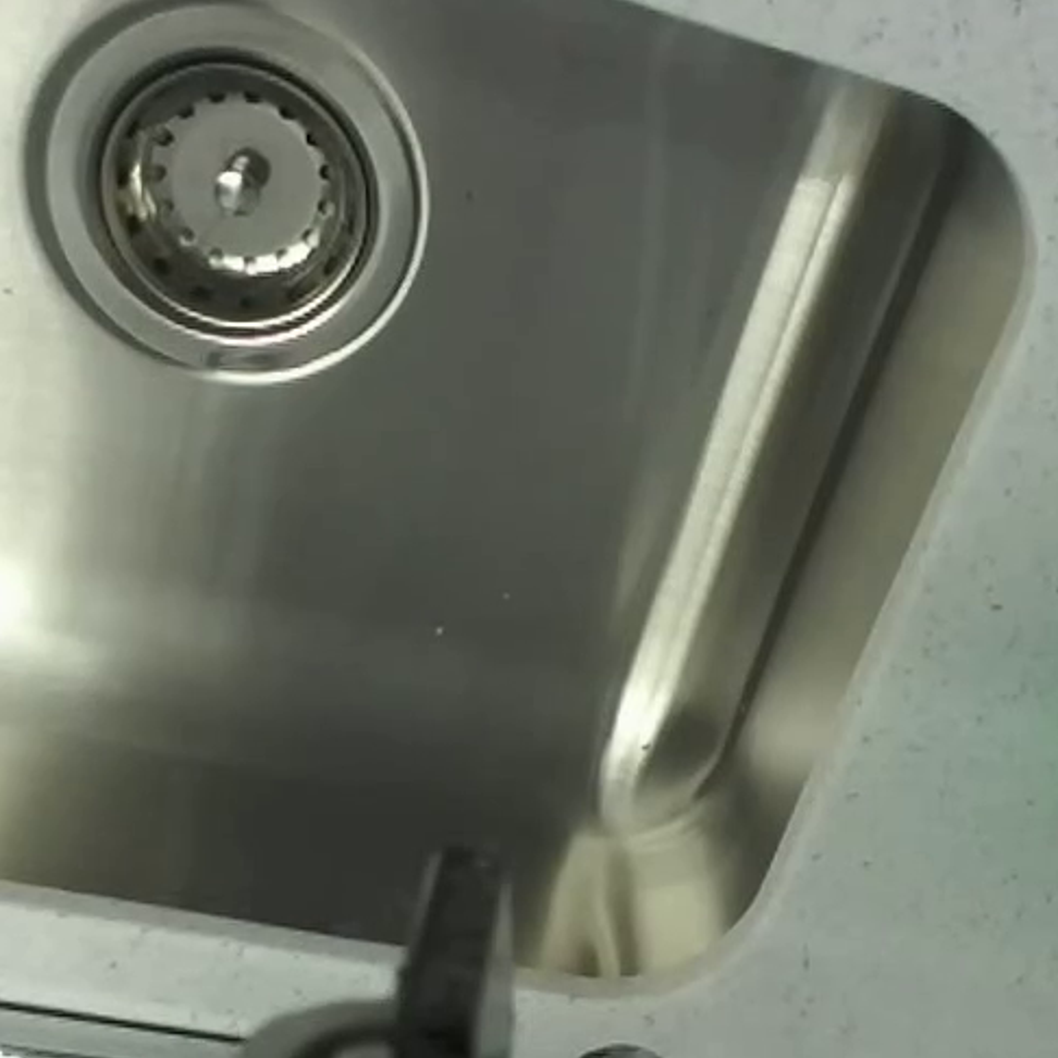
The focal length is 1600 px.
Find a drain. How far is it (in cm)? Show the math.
Position in the image: (229, 199)
Edges: (47, 98), (405, 277)
Apparent size = sqrt((405 - 47)^2 + (277 - 98)^2) = 400 px
Actual size: about 11.9 cm
Depth = focal length * actual size / apparent size = 1600 * 11.9 / 400 = 47.6 cm
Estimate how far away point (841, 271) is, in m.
0.50
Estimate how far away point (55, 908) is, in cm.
44.4
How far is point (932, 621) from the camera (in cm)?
41.9
